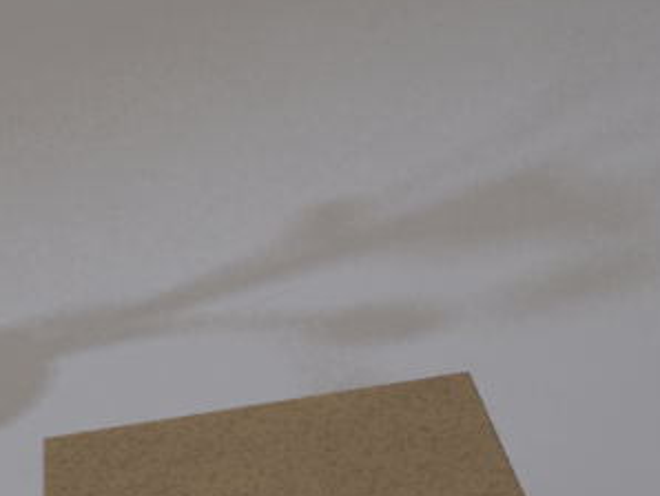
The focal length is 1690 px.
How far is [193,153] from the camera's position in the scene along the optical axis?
79.8cm

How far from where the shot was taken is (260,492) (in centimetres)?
39.2

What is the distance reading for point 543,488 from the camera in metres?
0.54

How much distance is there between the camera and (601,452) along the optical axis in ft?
1.82

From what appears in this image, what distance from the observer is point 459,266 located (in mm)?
676

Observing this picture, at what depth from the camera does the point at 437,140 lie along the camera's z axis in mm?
787
